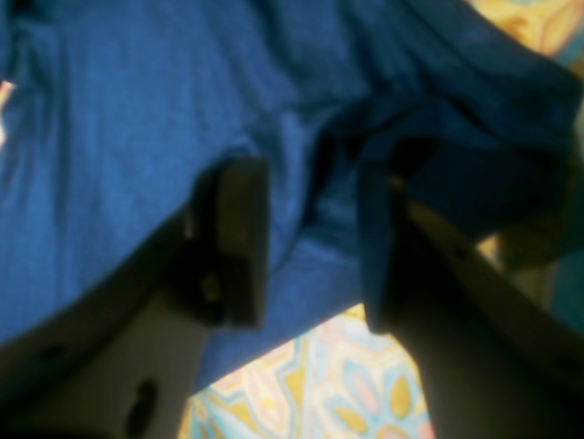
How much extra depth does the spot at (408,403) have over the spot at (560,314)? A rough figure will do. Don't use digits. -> Thirty-eight millimetres.
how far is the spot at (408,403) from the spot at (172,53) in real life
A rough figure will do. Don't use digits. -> Two hundred twenty-seven millimetres.
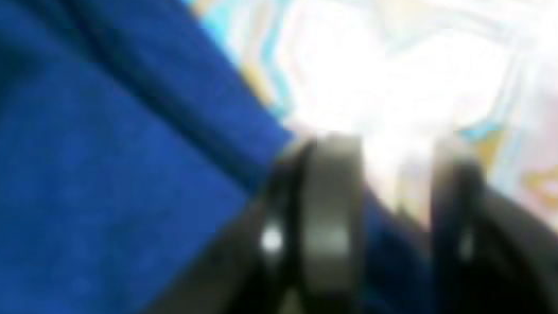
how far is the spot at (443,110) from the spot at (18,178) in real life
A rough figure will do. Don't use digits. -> One hundred thirty millimetres.
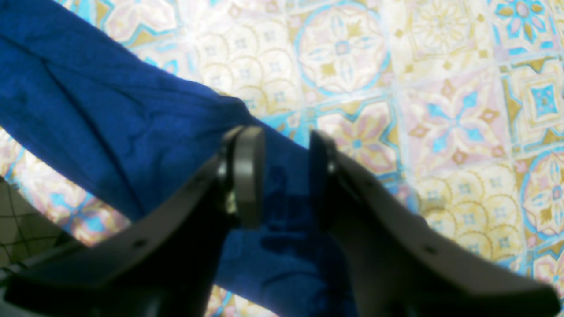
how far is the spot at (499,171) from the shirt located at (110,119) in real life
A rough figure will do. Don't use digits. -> Three hundred sixty-five millimetres.
